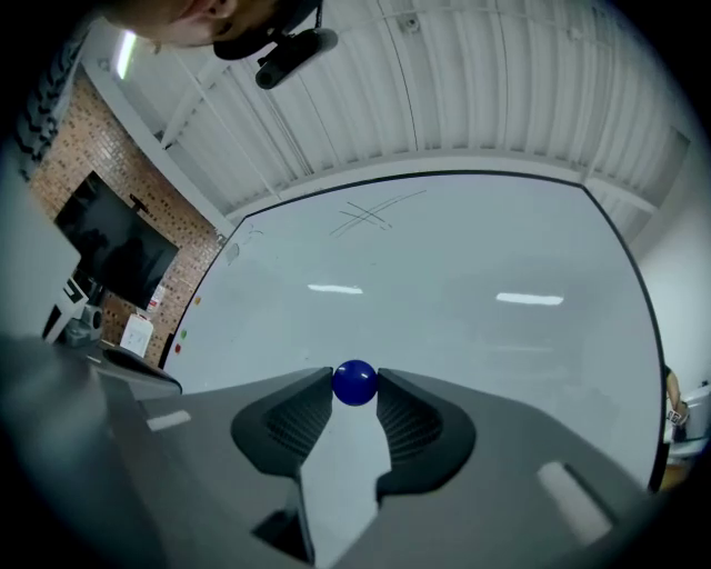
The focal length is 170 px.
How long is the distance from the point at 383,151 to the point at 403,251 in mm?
1695

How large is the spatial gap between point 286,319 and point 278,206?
49.3 cm

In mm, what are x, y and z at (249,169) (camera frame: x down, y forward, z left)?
(-1466, 1704, 1389)

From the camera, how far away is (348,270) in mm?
279

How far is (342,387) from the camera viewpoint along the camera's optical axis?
10.0 centimetres

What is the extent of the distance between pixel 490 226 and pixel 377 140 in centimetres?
166.4

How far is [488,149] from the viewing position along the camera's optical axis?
3.474 feet

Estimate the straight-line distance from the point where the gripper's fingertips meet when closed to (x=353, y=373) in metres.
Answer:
0.009

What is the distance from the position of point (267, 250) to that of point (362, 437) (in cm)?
44.5

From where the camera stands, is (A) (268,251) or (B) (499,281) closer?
(B) (499,281)

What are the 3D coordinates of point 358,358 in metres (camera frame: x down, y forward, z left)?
(0.093, 0.196, -0.002)

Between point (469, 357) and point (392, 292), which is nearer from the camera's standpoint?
point (469, 357)

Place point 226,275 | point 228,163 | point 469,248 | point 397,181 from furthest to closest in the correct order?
point 228,163 > point 226,275 > point 397,181 > point 469,248

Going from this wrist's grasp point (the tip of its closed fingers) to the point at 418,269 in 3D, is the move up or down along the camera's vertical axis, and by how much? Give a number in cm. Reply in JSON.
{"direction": "up", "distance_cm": 7.3}

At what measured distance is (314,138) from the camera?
1362 millimetres

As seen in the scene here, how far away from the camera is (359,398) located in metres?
0.10

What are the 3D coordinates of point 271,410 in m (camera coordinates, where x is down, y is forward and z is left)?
(0.046, 0.048, 0.031)

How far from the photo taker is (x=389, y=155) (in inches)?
54.98

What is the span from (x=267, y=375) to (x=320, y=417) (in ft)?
0.62

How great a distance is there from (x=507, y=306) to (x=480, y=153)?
1.70m

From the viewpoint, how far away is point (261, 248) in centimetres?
43.3

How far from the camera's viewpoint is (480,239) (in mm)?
225

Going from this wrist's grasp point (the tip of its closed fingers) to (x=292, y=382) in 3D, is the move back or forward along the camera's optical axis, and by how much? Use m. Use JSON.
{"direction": "back", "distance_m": 0.034}

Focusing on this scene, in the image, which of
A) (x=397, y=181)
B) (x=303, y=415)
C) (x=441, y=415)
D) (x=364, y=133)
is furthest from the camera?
(x=364, y=133)

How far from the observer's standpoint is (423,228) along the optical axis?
27.5 centimetres

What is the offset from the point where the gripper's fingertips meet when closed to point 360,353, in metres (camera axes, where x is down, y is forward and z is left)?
(0.035, 0.091, -0.011)

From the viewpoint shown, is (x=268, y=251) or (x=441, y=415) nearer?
(x=441, y=415)
